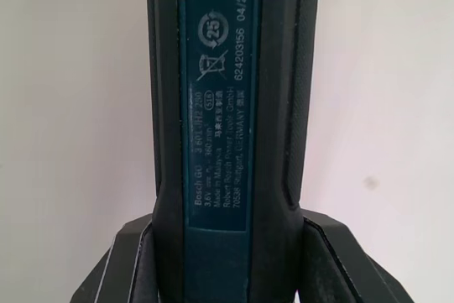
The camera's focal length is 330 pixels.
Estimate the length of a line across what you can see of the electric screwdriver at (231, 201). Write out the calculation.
Actual span ~ 3.2 cm
Endpoints: (156, 201), (298, 201)
Span in the image = 298 - 156 = 142 px
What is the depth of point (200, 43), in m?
0.06
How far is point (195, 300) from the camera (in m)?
0.08
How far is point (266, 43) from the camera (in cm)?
6.1
